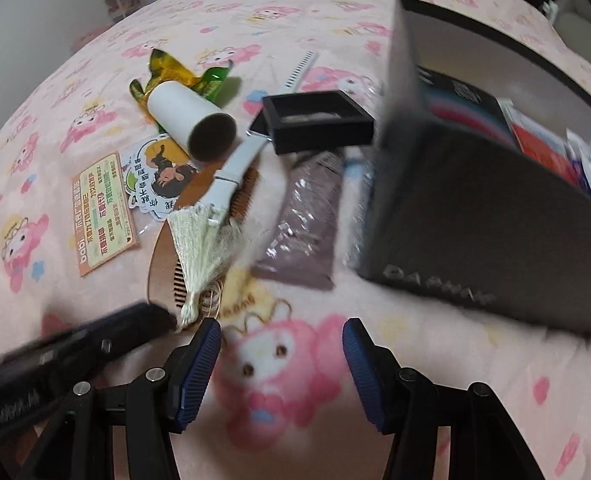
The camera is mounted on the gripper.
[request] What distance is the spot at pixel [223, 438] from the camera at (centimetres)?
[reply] 11 centimetres.
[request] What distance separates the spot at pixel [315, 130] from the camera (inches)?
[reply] 6 inches.
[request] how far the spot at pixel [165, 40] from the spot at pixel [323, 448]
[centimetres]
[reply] 58 centimetres.
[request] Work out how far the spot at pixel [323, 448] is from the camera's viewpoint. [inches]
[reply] 4 inches.
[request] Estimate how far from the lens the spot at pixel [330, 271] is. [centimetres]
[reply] 15 centimetres.
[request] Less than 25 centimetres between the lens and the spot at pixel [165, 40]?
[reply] No.
